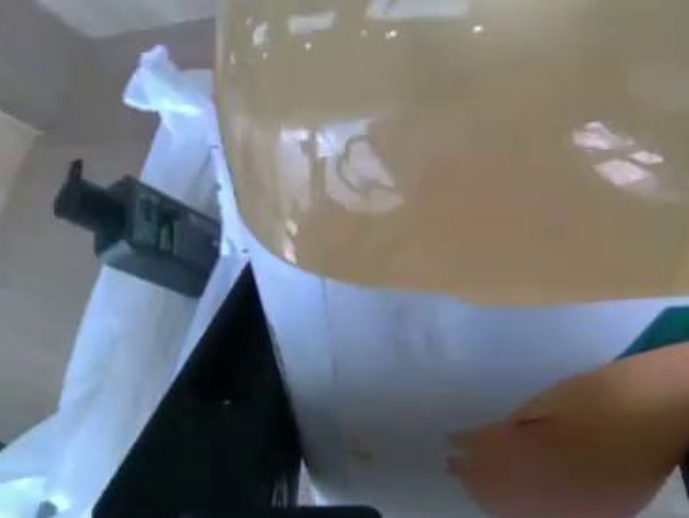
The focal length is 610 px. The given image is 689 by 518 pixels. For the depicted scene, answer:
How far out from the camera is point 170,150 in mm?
535

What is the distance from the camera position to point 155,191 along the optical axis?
47.4 cm

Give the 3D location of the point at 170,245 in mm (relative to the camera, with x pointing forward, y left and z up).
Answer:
(474, 128, 11)

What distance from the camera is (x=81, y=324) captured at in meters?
0.55

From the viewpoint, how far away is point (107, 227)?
1.466ft

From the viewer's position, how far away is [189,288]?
0.50 metres

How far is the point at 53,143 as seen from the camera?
71.2 centimetres

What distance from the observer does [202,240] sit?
0.50m

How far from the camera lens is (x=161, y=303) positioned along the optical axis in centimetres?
50.9

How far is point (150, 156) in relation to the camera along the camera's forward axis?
54.2cm
